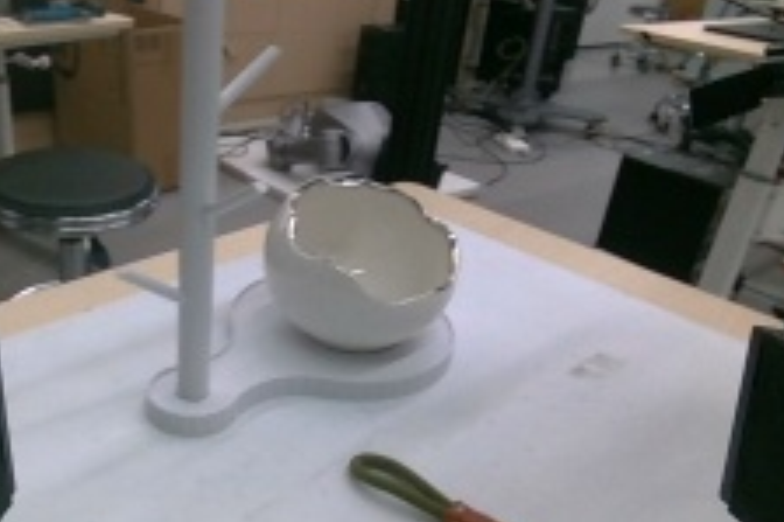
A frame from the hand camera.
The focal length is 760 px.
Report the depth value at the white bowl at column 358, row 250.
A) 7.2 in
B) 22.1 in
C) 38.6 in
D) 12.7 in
B
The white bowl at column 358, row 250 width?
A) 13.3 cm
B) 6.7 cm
A
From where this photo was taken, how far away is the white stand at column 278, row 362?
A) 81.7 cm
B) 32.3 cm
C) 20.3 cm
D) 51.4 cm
D
